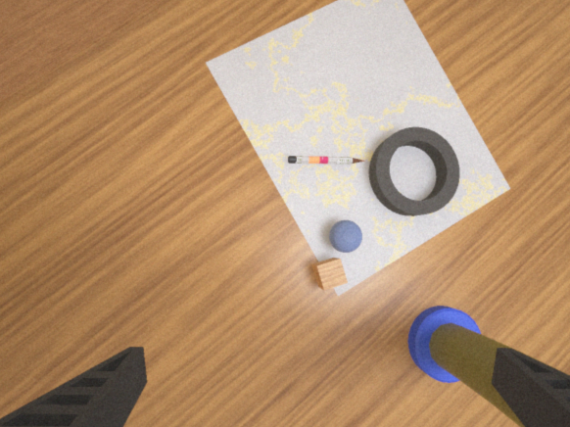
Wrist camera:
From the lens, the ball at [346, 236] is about fifteen inches away.
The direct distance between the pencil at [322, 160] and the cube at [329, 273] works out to six inches.
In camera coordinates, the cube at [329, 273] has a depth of fifteen inches.
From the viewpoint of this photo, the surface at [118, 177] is fifteen inches away.
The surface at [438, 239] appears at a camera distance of seventeen inches.
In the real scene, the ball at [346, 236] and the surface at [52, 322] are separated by fourteen inches, point to point.
